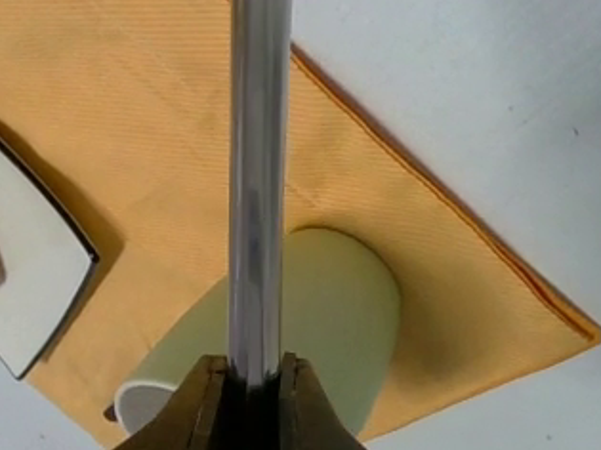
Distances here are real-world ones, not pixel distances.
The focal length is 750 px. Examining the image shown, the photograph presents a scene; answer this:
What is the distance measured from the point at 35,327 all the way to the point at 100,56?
235 mm

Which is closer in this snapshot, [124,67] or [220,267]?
[124,67]

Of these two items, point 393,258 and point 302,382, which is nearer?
point 302,382

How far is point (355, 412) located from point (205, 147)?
124 millimetres

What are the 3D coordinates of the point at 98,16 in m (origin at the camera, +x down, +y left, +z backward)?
(-0.081, 0.078, -0.296)

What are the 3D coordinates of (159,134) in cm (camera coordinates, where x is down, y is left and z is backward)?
(-3.8, 6.0, -31.9)

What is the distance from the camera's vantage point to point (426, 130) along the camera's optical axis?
25.3cm

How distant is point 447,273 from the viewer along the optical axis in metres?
0.282

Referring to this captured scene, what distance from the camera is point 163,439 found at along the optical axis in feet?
0.319

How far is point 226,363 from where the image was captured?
0.450 feet

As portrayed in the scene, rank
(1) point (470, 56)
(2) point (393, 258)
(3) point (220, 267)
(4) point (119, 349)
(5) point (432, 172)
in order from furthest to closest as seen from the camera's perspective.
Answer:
(4) point (119, 349) > (3) point (220, 267) > (2) point (393, 258) > (5) point (432, 172) > (1) point (470, 56)

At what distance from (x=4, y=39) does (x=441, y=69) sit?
0.200 meters

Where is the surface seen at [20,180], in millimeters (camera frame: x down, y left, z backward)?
(-22, 140, -374)

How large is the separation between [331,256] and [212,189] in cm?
6.7

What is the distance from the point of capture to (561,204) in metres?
0.243

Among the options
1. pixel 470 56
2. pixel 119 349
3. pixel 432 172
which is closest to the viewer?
pixel 470 56

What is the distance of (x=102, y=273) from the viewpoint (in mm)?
413

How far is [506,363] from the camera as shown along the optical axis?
296 mm

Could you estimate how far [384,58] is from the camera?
0.244m

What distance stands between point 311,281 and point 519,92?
98 millimetres

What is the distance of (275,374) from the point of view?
0.124 meters

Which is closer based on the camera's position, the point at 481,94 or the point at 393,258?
the point at 481,94

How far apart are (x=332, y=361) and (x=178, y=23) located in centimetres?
13.4
